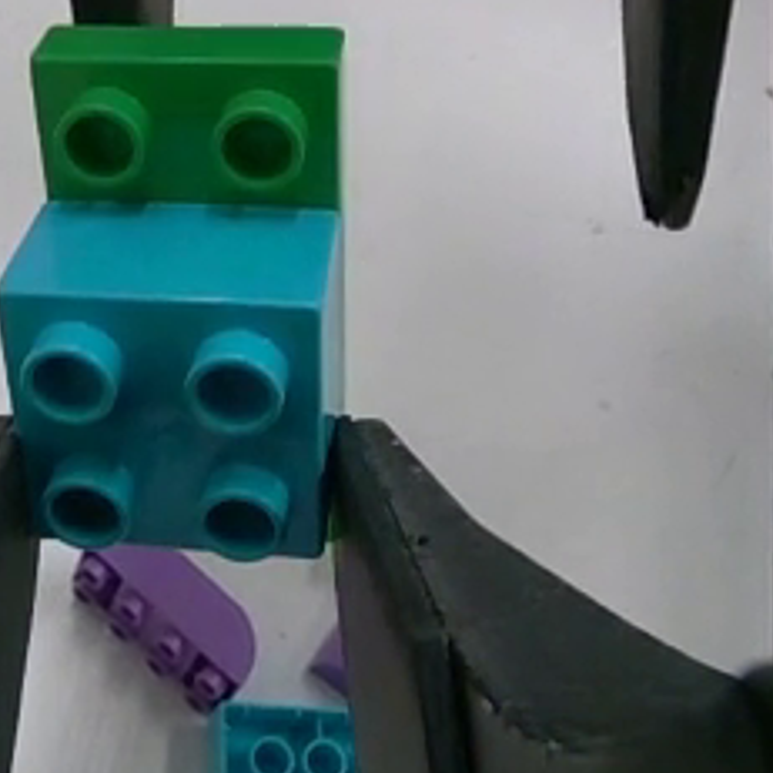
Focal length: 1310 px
A horizontal line sweeps down the photo from the top edge. Which of the joined teal-and-green brick near (148,115) or the purple brick near (158,600) does it touch first?
=> The joined teal-and-green brick.
Would the joined teal-and-green brick near (148,115) need a longer hook than the purple brick near (158,600) to pull it in to the camera?
=> No.
Would `dist(the joined teal-and-green brick near (148,115)) > dist(the purple brick near (158,600))` evaluate to true, with dist measured from the camera?
=> No.
